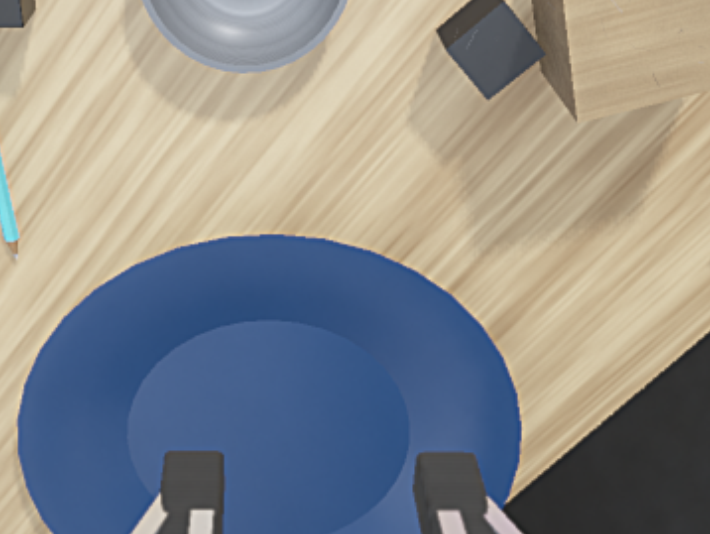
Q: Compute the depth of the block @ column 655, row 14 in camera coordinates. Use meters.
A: 0.38 meters
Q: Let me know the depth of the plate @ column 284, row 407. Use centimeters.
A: 52 centimeters
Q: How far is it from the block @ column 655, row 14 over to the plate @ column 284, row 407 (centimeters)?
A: 26 centimeters
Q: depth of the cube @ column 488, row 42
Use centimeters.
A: 42 centimeters
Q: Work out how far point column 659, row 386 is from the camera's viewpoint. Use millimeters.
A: 876 millimeters
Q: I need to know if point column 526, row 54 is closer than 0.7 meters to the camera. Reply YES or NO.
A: YES
